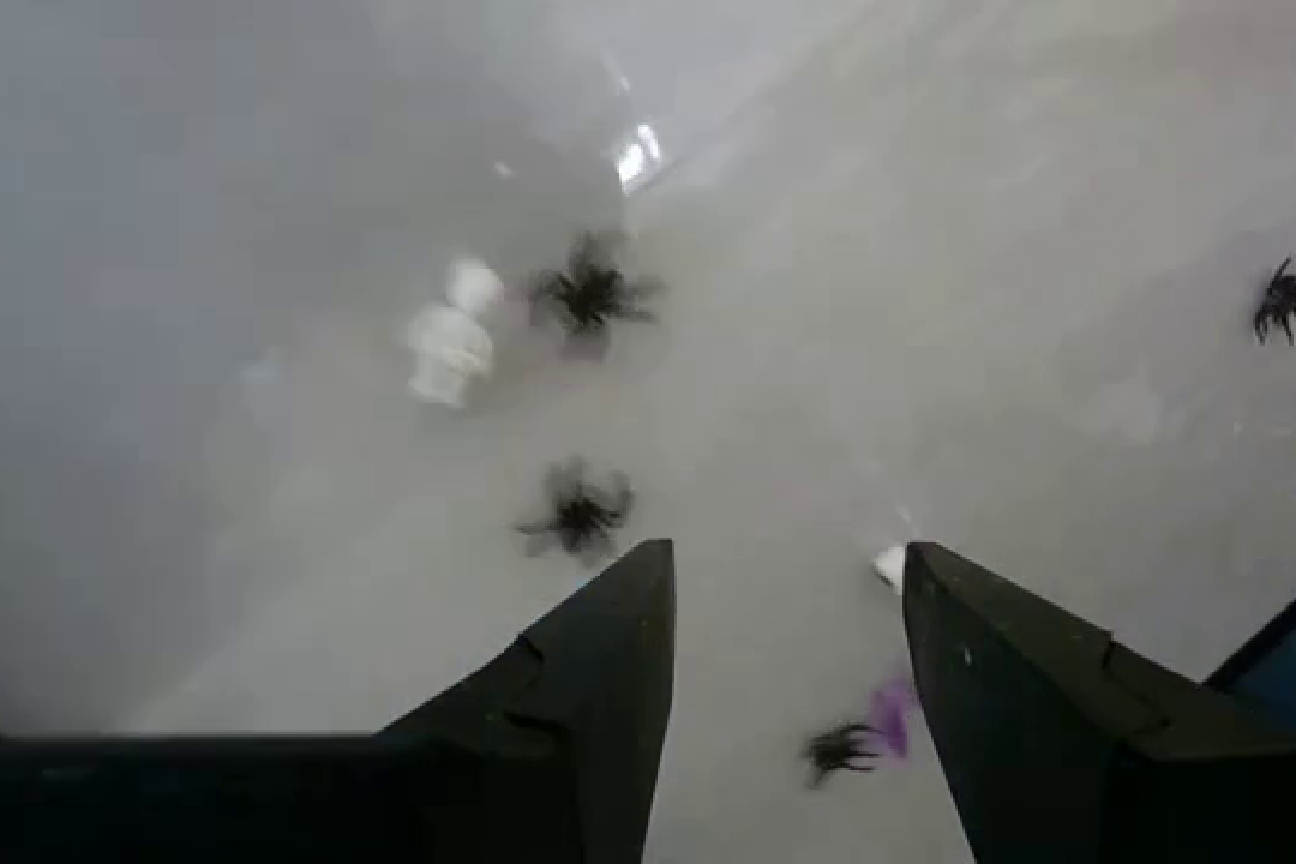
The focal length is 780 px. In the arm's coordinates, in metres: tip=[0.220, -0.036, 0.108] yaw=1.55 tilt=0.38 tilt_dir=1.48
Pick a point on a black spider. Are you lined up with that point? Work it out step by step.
Black spider: at (1287, 286)
Going straight down, the gripper lands at: (602, 366)
Gap right in the picture ≈ 0.263 m
Gap up in the picture ≈ 0.003 m
Picture right, in the arm's axes = (cos(yaw), sin(yaw)) = (cos(1.55), sin(1.55)) = (0.021, 1.000)
Picture up, in the arm's axes = (-sin(yaw), cos(yaw)) = (-1.000, 0.021)
Move = gap right × picture right + gap up × picture up = 0.263 × (0.021, 1.000) + 0.003 × (-1.000, 0.021) = (0.003, 0.263) m
New position = tip + move = (0.220, -0.036) + (0.003, 0.263) = (0.223, 0.227) m
Length of the move = √(0.003² + 0.263²) = 0.263 m
Lined up (within 0.02 m)? 0.263 ≥ 0.02, so no
